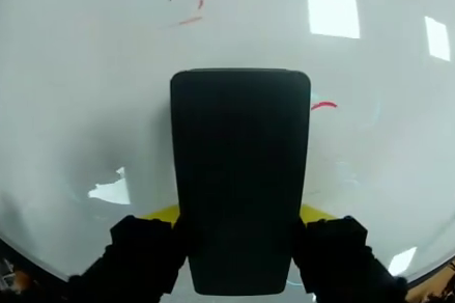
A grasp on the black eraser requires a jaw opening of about 0.049 metres.
